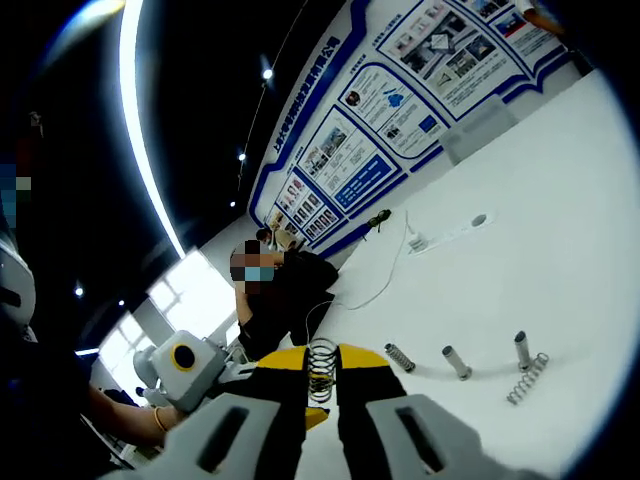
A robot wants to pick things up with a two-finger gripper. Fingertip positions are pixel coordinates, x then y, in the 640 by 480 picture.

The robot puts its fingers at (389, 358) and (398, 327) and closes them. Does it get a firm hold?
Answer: No

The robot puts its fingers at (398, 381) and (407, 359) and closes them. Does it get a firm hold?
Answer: No

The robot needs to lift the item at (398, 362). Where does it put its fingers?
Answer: [[397, 369], [402, 349]]

